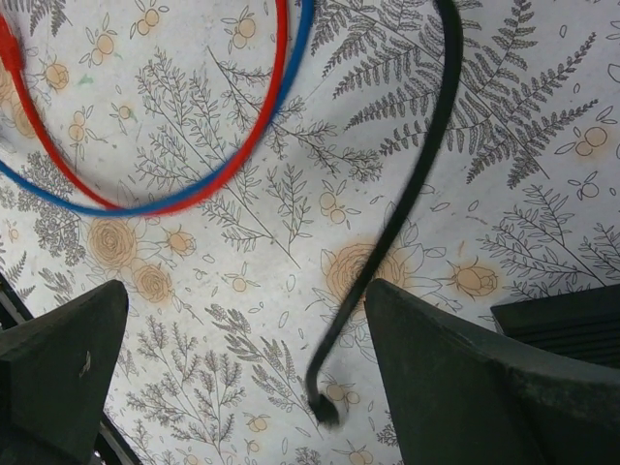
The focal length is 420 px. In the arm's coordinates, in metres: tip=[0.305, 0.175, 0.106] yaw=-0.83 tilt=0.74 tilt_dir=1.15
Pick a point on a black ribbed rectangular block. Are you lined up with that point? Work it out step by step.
Black ribbed rectangular block: at (590, 325)
Going straight down, the gripper lands at: (308, 234)
Error right in the picture ≈ 0.131 m
Error up in the picture ≈ -0.027 m
Picture right, in the arm's axes = (cos(yaw), sin(yaw)) = (cos(-0.83), sin(-0.83)) = (0.675, -0.738)
Picture up, in the arm's axes = (-sin(yaw), cos(yaw)) = (0.738, 0.675)
Move = error right · picture right + error up · picture up = 0.131 · (0.675, -0.738) + (-0.027) · (0.738, 0.675) = (0.068, -0.115) m
Goal = tip + move = (0.305, 0.175) + (0.068, -0.115) = (0.373, 0.060) m
Length of the move = √(0.068² + (-0.115)²) = 0.134 m
Lined up (within 0.02 m)? 0.134 ≥ 0.02, so no
